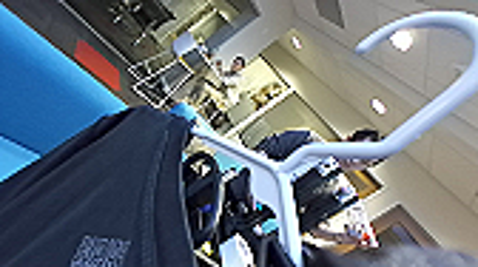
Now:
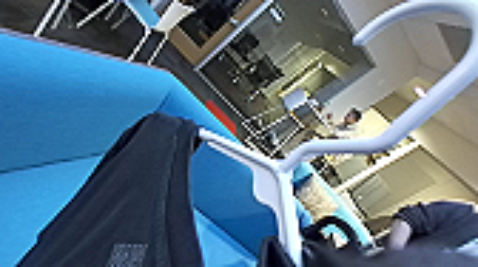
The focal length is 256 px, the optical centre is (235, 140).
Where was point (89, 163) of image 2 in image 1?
out of view
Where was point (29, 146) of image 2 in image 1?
out of view
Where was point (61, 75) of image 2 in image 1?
out of view
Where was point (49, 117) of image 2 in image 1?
out of view
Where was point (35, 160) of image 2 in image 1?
out of view
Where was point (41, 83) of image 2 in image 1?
out of view
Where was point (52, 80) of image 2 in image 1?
out of view
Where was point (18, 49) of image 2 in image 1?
out of view
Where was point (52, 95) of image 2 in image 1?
out of view
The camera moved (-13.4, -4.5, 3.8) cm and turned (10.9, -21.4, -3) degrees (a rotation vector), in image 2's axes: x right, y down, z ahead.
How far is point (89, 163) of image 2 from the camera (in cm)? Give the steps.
Match in image 1: out of view, so can't triangulate
Depth by eye: about 81.6 cm
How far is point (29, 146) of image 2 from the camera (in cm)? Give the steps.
Match in image 1: out of view, so can't triangulate
Depth by eye: about 60.2 cm
